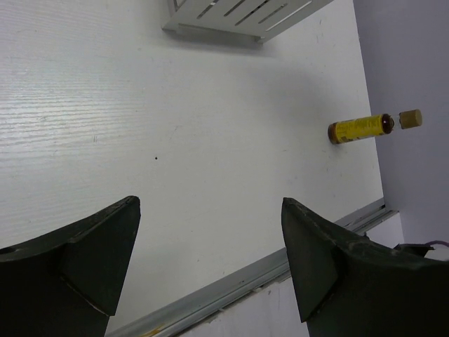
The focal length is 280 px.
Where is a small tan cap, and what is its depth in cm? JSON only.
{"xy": [410, 118], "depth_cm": 44.3}
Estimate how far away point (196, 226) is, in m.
0.353
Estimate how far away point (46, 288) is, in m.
0.070
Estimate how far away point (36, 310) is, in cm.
6.8
